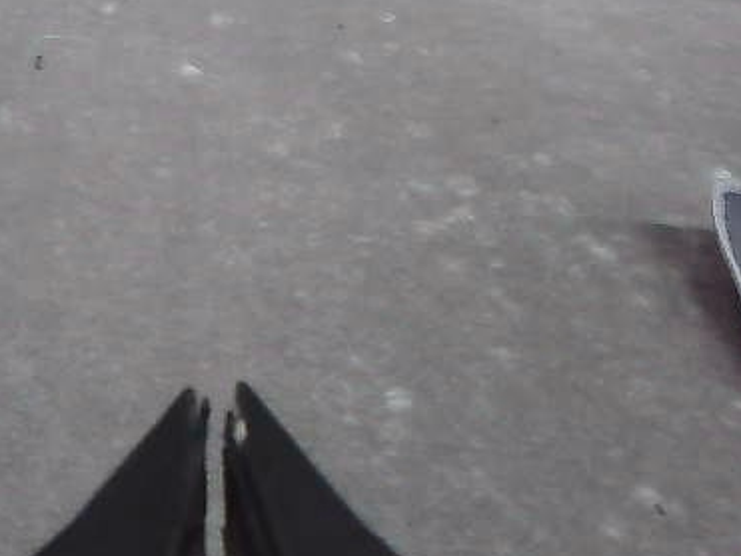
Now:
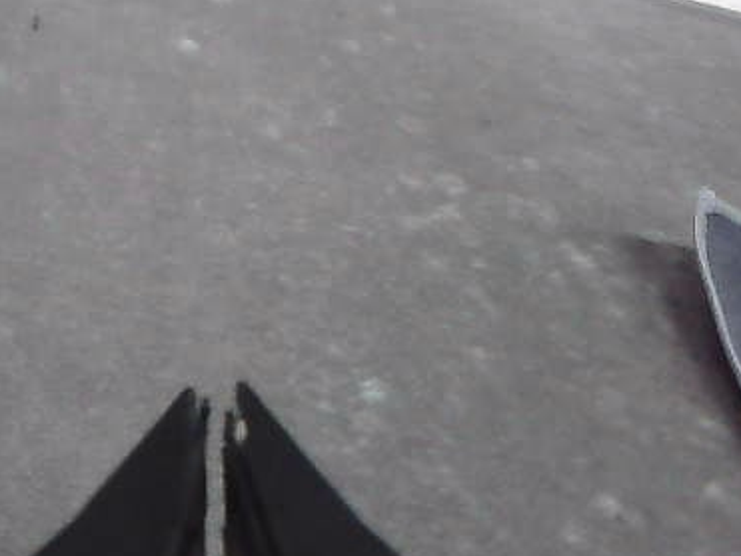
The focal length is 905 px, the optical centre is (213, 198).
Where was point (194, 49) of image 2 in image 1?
[196, 73]
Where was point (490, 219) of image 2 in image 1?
[505, 217]
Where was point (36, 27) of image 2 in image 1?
[39, 66]
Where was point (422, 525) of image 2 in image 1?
[457, 532]
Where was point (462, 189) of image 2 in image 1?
[475, 190]
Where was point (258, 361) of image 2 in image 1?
[279, 378]
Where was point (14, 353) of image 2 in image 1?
[36, 390]
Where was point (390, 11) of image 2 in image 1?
[390, 18]
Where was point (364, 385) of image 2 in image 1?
[388, 394]
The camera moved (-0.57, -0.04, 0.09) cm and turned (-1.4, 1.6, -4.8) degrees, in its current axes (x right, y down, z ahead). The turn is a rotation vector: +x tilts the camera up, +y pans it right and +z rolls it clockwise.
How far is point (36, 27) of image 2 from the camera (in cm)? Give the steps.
In image 1: (39, 66)
Lens distortion: small
With the camera's turn undone = (39, 66) rotated by (1.4, -1.6, 4.8) degrees = (25, 27)
Parallax in x = 25 − 36 = -11 px
Pixels from centre = 25 − 213 = -188 px
Depth = (focal length × move right − pixels from centre × move ahead) / parallax = (905 × (-0.57) − (-188) × 0.09) / (-11) = (-515.85 − (-16.92)) / (-11) = -498.93 / (-11) = 45.4 cm
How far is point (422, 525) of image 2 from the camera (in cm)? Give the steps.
In image 1: (457, 532)
Lens distortion: small
With the camera's turn undone = (457, 532) rotated by (1.4, -1.6, 4.8) degrees = (401, 523)
Parallax in x = 401 − 422 = -21 px
Pixels from centre = 401 − 213 = 188 px
Depth = (focal length × move right − pixels from centre × move ahead) / parallax = (905 × (-0.57) − 188 × 0.09) / (-21) = (-515.85 − 16.92) / (-21) = -532.77 / (-21) = 25.4 cm
